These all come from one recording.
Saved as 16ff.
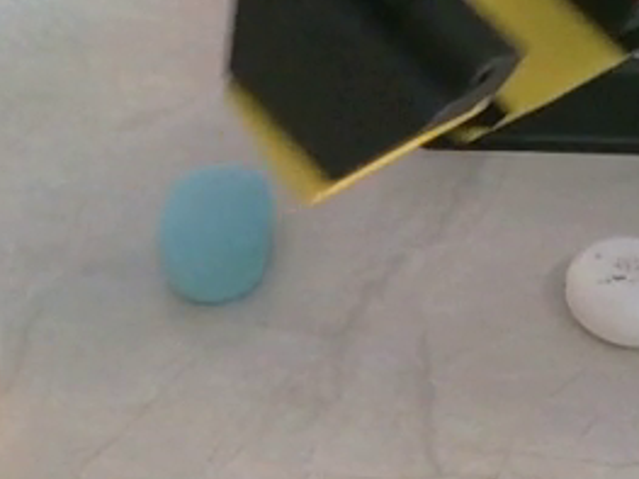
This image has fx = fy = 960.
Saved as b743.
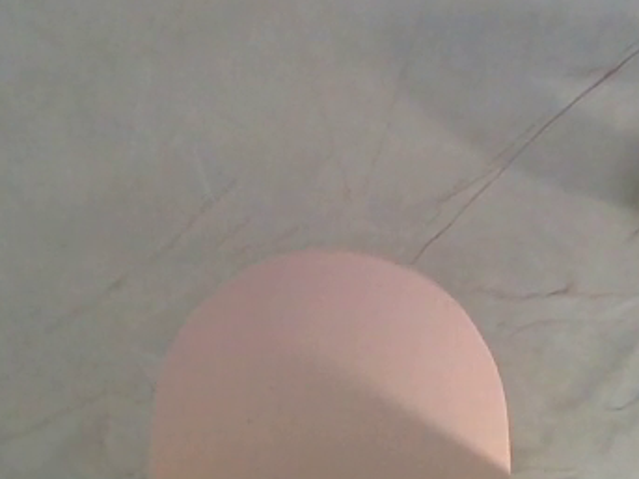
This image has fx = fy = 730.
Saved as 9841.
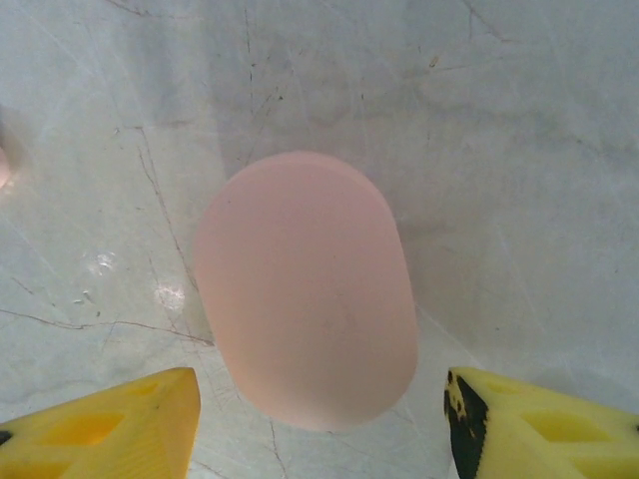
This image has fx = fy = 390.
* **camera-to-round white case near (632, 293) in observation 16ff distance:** 335 mm
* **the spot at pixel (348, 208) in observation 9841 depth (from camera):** 71 mm
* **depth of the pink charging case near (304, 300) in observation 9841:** 74 mm
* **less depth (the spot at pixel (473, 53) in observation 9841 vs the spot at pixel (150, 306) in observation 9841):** The spot at pixel (473, 53) in observation 9841
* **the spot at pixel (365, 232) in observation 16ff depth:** 391 mm
